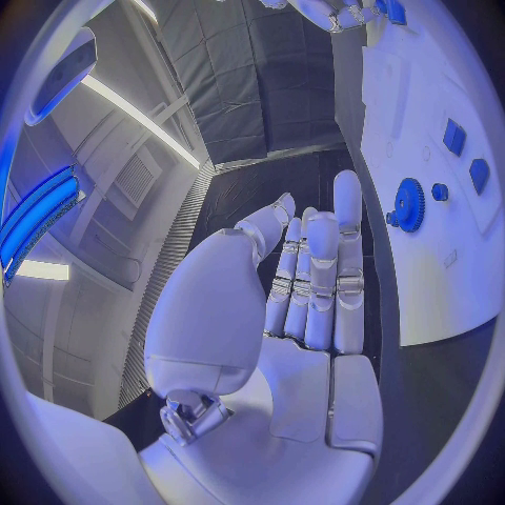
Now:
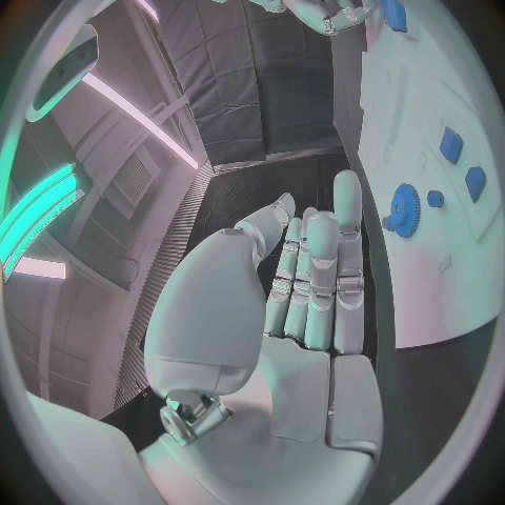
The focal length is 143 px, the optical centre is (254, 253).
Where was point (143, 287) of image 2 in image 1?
[146, 287]
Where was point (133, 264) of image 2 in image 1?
[136, 264]
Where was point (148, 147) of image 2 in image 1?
[150, 148]
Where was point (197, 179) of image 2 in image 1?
[199, 178]
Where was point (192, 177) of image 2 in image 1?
[193, 176]
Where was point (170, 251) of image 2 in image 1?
[173, 251]
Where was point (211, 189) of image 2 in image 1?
[213, 188]
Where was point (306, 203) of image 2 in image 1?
[308, 201]
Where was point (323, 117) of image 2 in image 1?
[324, 113]
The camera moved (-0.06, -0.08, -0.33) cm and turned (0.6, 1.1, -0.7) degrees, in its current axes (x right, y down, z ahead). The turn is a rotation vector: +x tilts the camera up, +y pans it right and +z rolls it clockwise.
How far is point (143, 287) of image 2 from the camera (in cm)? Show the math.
In image 1: (146, 287)
Lens distortion: too large to triangulate
Depth ≈ 129.4 cm
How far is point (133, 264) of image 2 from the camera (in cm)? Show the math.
In image 1: (136, 264)
Lens distortion: too large to triangulate
Depth ≈ 139.1 cm
